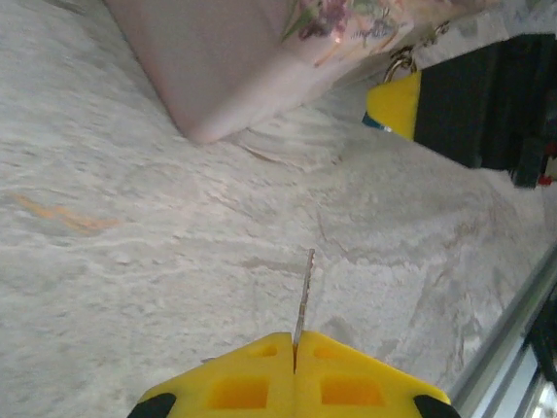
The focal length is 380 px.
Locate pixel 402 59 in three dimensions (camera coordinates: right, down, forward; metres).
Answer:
(0.072, -0.086, 0.218)

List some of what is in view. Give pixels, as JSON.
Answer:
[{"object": "key", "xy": [304, 295]}]

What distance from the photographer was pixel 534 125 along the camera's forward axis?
0.537 ft

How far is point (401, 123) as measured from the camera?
0.667 feet

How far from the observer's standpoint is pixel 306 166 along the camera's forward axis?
0.220 meters

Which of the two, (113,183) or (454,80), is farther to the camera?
(454,80)

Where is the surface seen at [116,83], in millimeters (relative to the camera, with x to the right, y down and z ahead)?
(-67, -52, 160)

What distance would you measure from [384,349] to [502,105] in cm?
14.5

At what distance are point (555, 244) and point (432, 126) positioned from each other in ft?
1.367

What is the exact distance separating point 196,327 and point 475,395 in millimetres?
230

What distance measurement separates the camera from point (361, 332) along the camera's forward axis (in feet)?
0.697

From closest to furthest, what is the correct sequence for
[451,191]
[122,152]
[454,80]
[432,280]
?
[122,152], [454,80], [432,280], [451,191]

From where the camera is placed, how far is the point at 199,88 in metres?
0.147

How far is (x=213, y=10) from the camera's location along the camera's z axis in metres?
0.127

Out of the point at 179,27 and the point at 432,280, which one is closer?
the point at 179,27

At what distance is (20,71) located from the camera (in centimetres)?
13.8

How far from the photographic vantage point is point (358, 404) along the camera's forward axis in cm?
7.2

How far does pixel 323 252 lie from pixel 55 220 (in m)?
0.129
